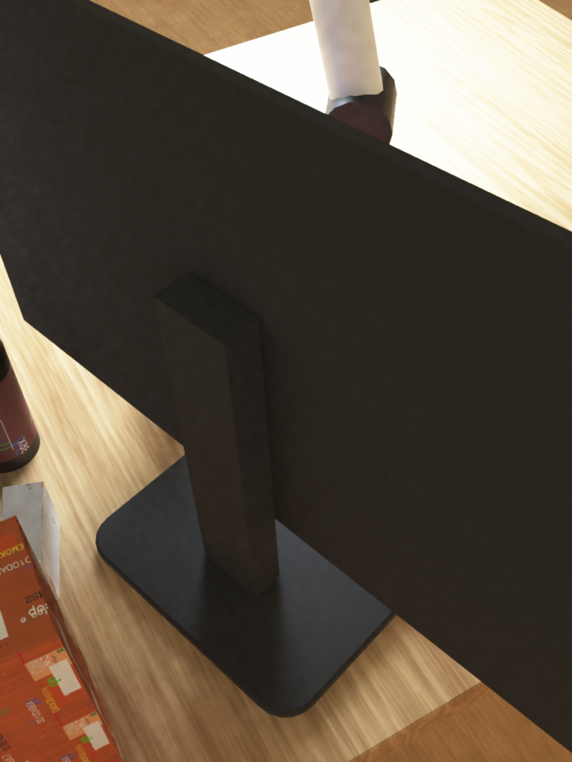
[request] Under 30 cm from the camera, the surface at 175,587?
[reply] Nope
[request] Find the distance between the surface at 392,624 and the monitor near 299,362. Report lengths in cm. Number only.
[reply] 27.2
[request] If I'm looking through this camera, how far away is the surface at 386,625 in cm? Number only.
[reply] 65.3
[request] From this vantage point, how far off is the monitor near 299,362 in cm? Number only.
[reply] 47.1
